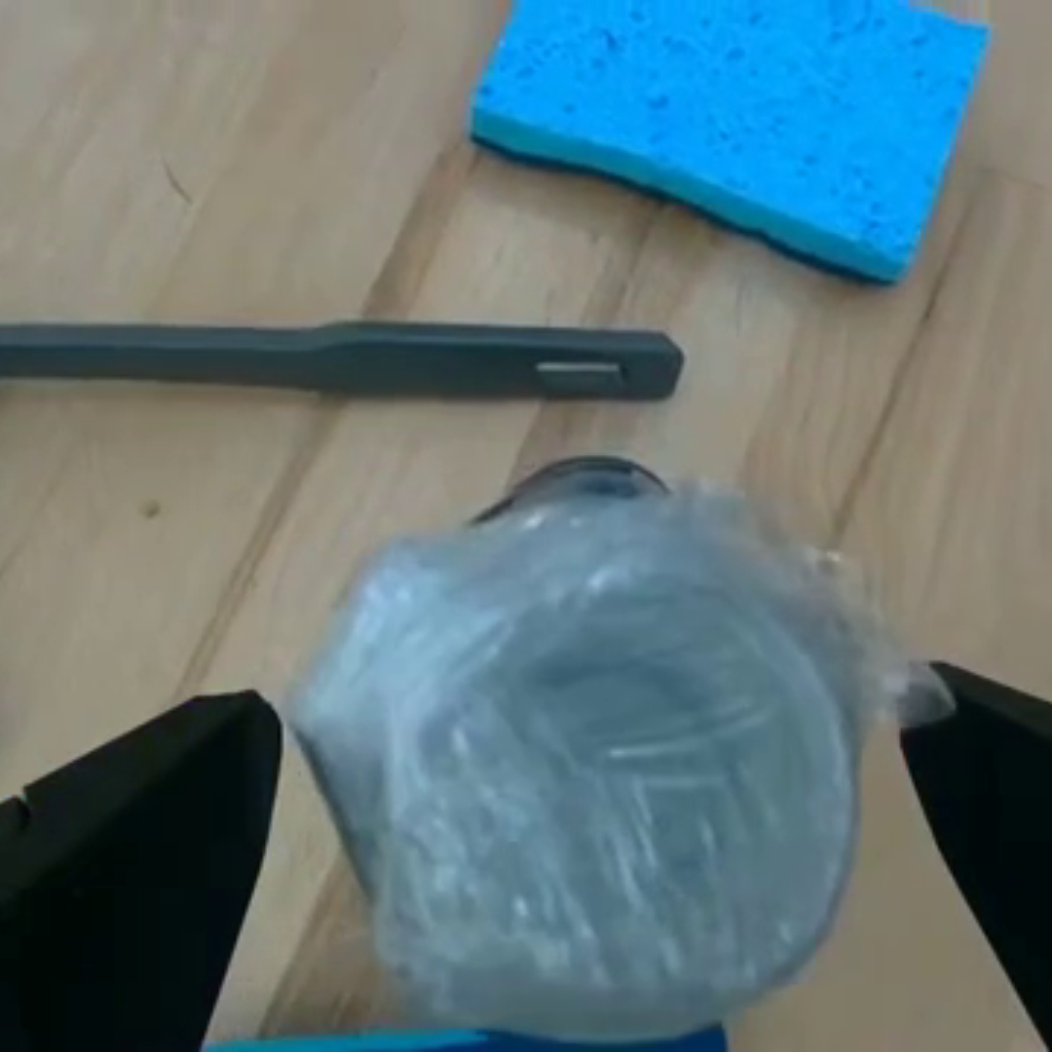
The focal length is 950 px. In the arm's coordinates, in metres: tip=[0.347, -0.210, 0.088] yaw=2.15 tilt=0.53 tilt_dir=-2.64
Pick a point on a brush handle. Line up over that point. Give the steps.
Brush handle: at (366, 360)
Spot straight below the gripper: (583, 700)
Gap right in the image ≈ -0.035 m
Gap up in the image ≈ 0.073 m
Image right, in the arm's axes = (cos(yaw), sin(yaw)) = (cos(2.15), sin(2.15)) = (-0.547, 0.837)
Image up, in the arm's axes = (-sin(yaw), cos(yaw)) = (-0.837, -0.547)
Move = gap right * image right + gap up * image up = -0.035 * (-0.547, 0.837) + 0.073 * (-0.837, -0.547) = (-0.042, -0.069) m
Target = tip + move = (0.347, -0.210) + (-0.042, -0.069) = (0.305, -0.279) m
Length of the move = sqrt((-0.042)^2 + (-0.069)^2) = 0.081 m
Lined up already (within 0.02 m)? 0.081 >= 0.02, so no
